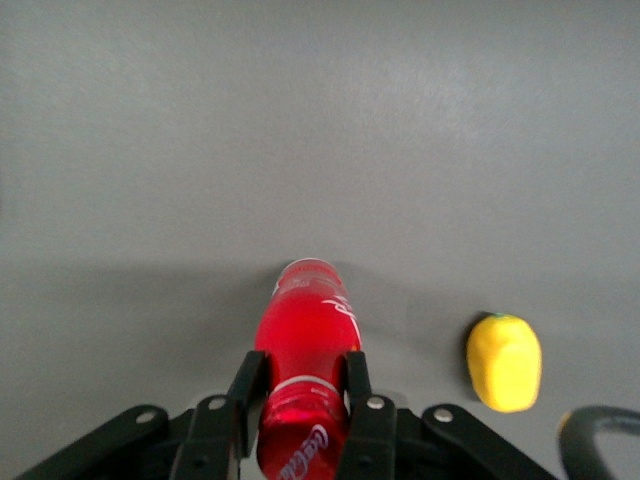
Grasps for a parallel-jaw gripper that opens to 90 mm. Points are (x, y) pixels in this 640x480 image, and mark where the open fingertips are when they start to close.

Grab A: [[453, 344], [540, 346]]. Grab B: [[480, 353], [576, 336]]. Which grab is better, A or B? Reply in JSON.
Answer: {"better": "A", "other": "finger_hits_object"}

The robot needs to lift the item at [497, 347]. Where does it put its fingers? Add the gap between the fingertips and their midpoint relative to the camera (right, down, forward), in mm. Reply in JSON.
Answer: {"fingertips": [[456, 387], [539, 334]], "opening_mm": 85, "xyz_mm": [151, 105, 333]}

